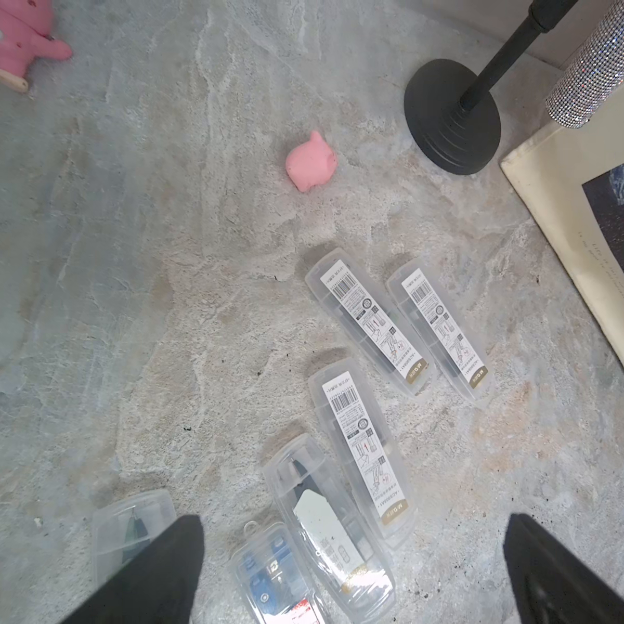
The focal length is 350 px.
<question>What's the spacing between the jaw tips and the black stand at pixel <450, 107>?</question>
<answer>37.3 cm</answer>
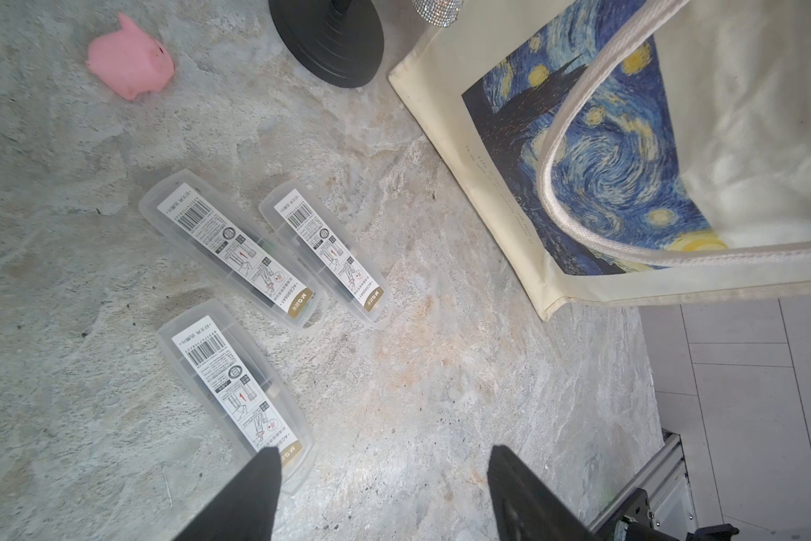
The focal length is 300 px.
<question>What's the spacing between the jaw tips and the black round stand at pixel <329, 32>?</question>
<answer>32.4 cm</answer>
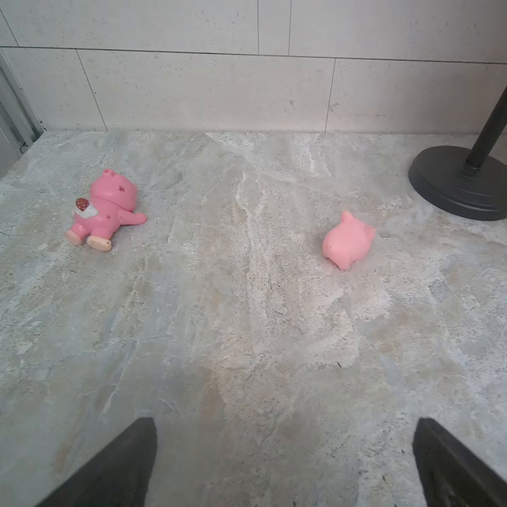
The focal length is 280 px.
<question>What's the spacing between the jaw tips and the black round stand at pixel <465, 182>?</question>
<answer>29.8 cm</answer>
